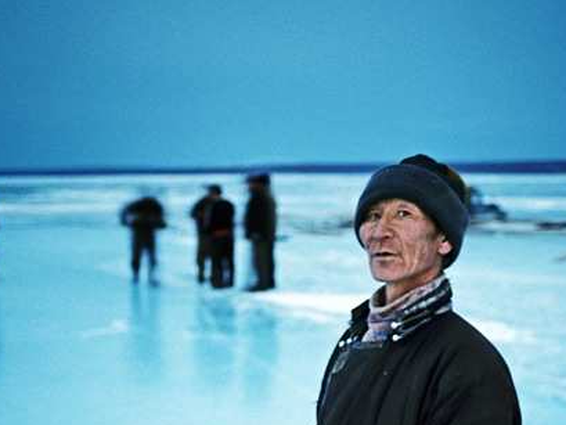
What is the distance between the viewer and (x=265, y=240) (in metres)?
10.9

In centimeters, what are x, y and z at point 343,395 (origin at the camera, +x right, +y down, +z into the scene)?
(14, 42, 180)

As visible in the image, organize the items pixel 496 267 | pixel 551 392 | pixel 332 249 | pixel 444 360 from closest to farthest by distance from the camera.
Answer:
pixel 444 360 < pixel 551 392 < pixel 496 267 < pixel 332 249

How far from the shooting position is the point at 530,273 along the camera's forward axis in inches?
494

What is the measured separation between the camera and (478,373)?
158 cm

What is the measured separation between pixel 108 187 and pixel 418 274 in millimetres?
66813

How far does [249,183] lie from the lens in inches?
430

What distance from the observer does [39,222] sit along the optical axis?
24.8m

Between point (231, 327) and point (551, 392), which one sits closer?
point (551, 392)

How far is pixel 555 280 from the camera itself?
11.7 m

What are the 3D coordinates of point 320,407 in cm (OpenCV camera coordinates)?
(10, 50, 202)

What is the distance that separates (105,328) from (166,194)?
43758 mm

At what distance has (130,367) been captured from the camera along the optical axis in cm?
684

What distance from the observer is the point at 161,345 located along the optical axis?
7.67 meters

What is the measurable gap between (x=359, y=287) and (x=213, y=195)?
2.47 metres

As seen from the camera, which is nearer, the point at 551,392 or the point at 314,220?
the point at 551,392

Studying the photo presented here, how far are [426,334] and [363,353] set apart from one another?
186mm

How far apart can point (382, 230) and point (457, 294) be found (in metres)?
8.80

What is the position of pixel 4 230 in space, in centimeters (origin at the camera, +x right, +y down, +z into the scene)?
(-733, 48, 2140)

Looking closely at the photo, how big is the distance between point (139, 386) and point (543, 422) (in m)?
3.06

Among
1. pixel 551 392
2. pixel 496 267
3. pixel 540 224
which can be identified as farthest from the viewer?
pixel 540 224

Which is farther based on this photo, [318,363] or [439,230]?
[318,363]

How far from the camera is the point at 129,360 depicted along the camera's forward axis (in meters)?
7.08
